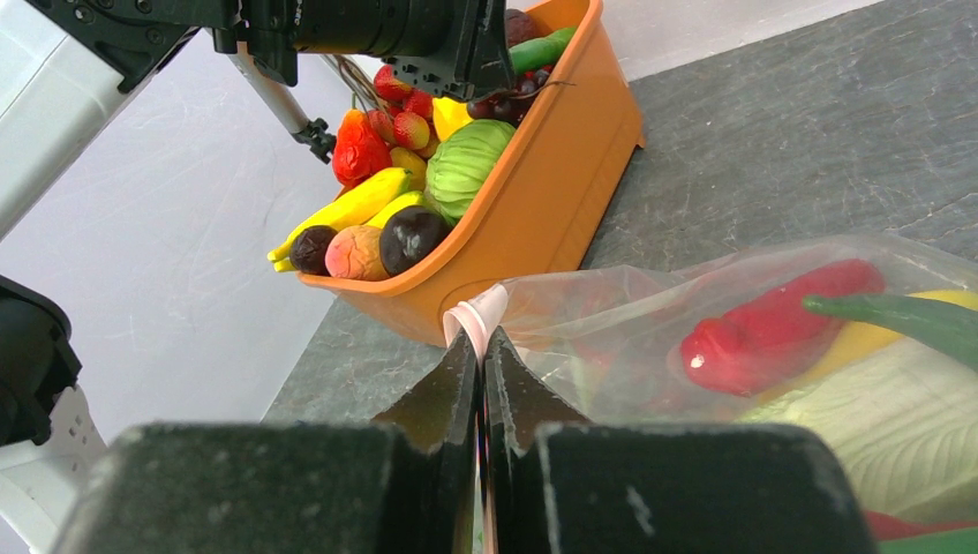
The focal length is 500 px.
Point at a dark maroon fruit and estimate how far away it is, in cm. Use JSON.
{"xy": [307, 253], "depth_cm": 47.1}
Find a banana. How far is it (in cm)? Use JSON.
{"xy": [347, 212], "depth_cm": 50.1}
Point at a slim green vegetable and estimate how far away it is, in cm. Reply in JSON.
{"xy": [935, 322], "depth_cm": 29.4}
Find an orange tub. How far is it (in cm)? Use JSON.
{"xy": [527, 225], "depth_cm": 41.6}
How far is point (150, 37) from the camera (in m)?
0.216
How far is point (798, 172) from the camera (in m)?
0.418
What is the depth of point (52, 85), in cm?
21.4
